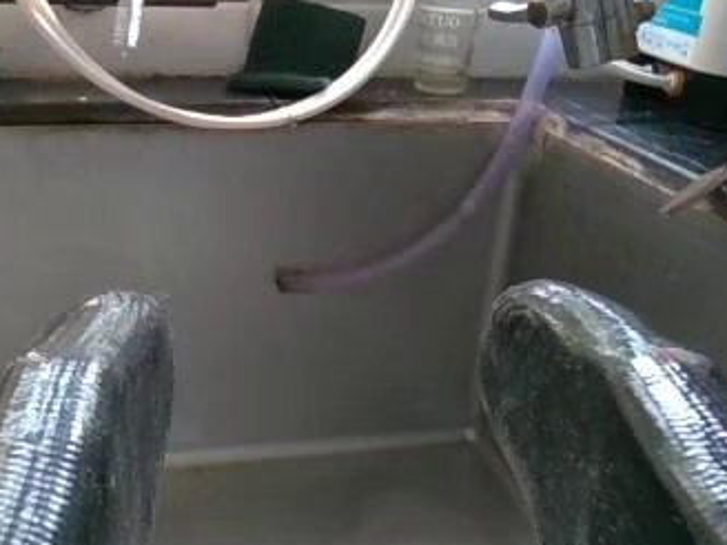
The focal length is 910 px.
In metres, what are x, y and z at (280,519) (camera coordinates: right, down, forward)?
(-0.051, 0.149, 0.525)

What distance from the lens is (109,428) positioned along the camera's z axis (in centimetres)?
6.7

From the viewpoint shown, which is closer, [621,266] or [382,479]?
[621,266]

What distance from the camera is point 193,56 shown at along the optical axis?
515 mm

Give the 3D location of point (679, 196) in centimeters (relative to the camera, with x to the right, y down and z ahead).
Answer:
(13.4, -3.3, 39.2)

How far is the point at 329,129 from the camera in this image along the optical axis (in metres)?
0.505

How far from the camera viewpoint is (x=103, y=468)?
0.209 ft

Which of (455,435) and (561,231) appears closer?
(561,231)

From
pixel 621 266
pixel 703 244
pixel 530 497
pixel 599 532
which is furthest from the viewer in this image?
pixel 621 266

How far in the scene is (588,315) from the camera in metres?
0.088

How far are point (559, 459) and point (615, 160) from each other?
1.299 ft

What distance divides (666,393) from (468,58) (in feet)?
1.618

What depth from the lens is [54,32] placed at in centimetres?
42.4

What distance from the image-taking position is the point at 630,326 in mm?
84

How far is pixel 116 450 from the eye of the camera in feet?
0.224

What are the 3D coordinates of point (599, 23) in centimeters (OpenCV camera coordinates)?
(9.9, -10.6, 38.3)

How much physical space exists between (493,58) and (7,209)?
304 mm

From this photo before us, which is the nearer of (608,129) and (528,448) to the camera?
(528,448)

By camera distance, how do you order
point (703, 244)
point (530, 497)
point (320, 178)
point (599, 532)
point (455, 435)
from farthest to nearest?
1. point (455, 435)
2. point (320, 178)
3. point (703, 244)
4. point (530, 497)
5. point (599, 532)

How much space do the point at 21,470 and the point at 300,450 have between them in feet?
1.738

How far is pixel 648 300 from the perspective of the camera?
1.431ft

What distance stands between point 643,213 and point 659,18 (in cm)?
14.9

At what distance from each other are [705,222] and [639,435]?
35.6cm
